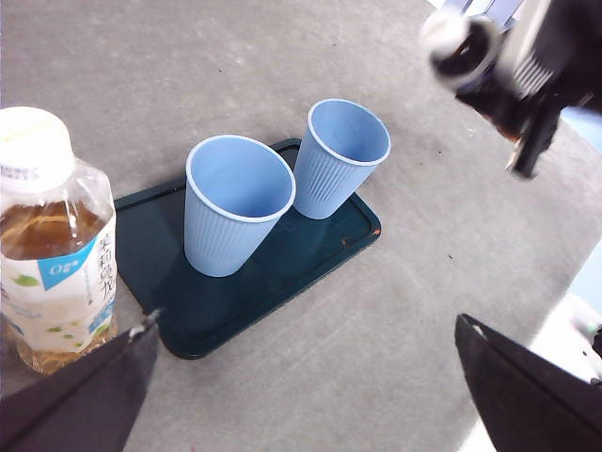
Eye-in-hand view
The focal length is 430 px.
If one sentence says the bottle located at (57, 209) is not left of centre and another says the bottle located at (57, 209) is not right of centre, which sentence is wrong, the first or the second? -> the first
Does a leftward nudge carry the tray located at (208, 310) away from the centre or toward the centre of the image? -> away from the centre
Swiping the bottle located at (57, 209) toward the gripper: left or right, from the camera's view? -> right
